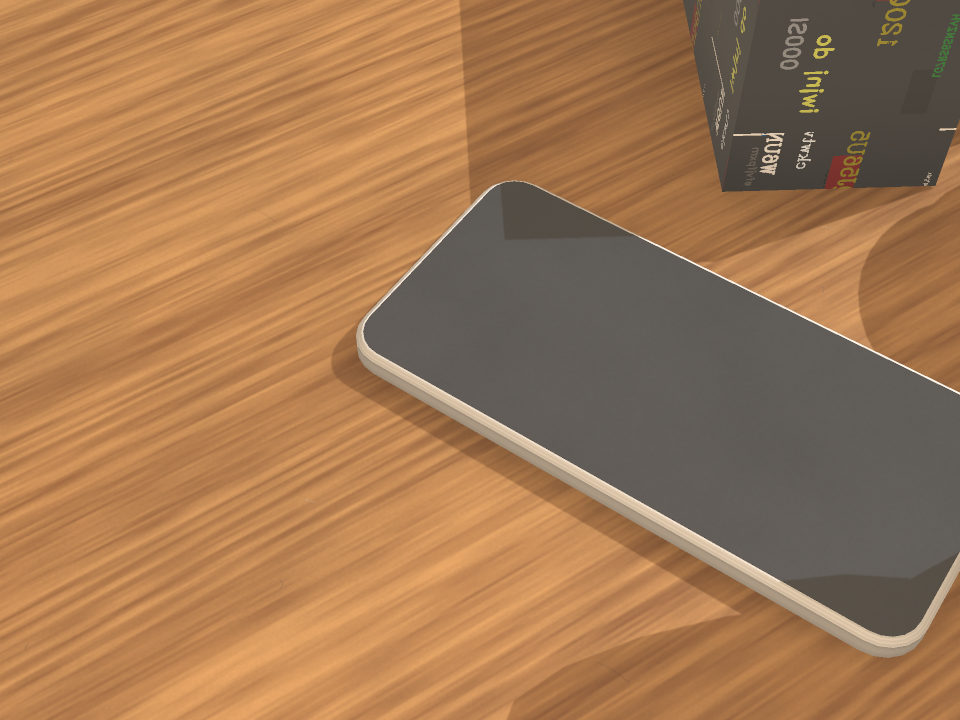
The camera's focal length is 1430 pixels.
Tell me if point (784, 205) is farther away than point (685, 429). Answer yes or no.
yes

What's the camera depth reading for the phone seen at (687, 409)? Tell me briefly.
The camera is separated from the phone seen at (687, 409) by 14.1 inches.

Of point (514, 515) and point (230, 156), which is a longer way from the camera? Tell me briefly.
Seen from the camera, of point (514, 515) and point (230, 156) the further one is point (230, 156).

